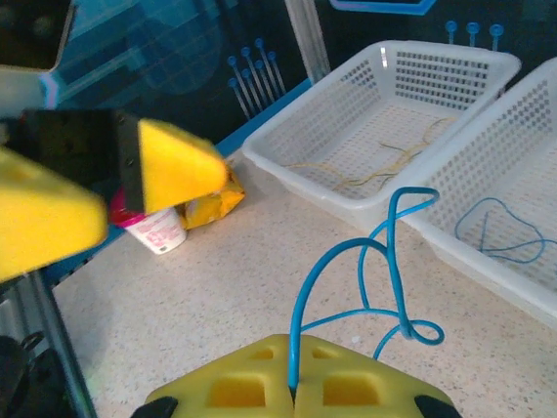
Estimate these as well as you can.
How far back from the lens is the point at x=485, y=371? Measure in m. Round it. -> 0.36 meters
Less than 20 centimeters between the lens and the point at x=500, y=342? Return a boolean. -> false
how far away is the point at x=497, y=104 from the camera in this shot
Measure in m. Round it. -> 0.46 meters
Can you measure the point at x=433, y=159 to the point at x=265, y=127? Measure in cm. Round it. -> 27 centimeters
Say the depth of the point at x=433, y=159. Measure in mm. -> 432 millimeters
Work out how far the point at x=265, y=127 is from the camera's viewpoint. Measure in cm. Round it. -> 60 centimeters
